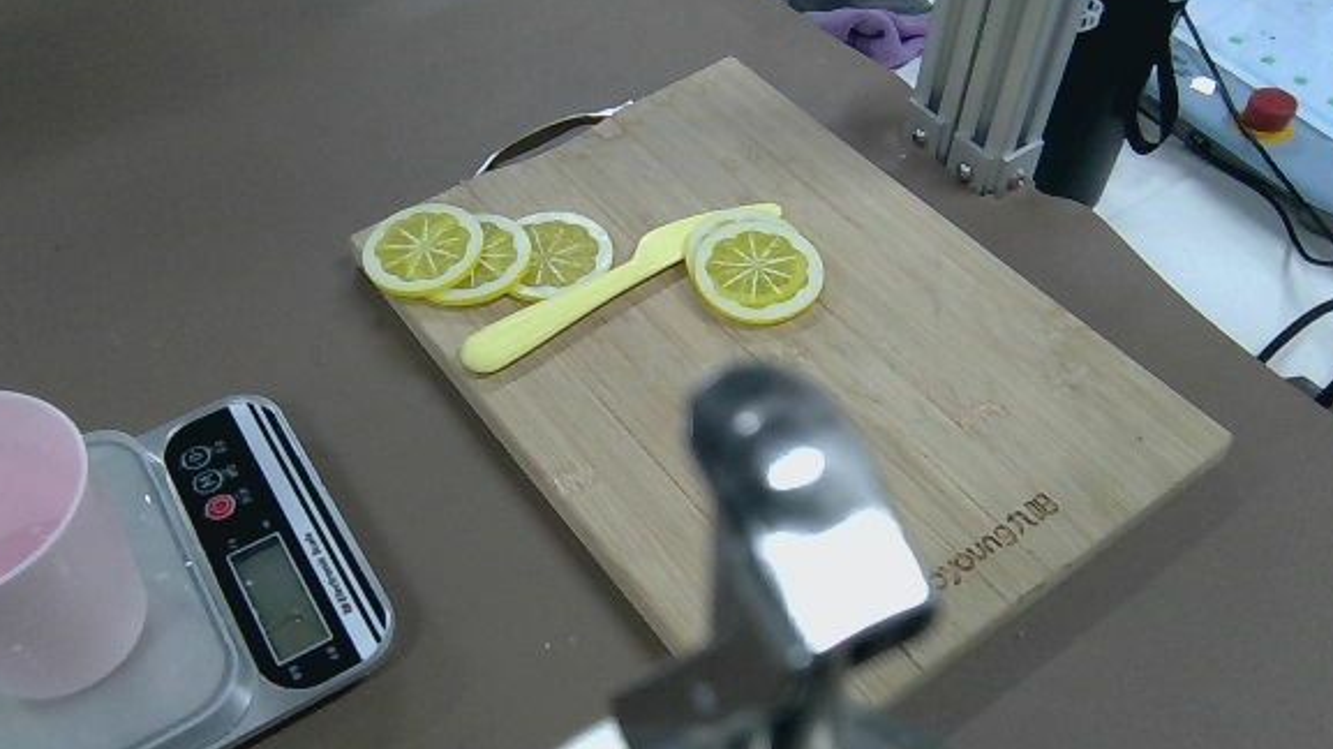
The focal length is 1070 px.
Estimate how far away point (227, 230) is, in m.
0.546
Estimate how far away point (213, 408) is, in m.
0.452
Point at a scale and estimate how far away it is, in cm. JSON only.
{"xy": [271, 609], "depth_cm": 39.7}
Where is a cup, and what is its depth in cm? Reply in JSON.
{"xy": [15, 574], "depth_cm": 29.1}
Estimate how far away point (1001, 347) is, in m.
0.465
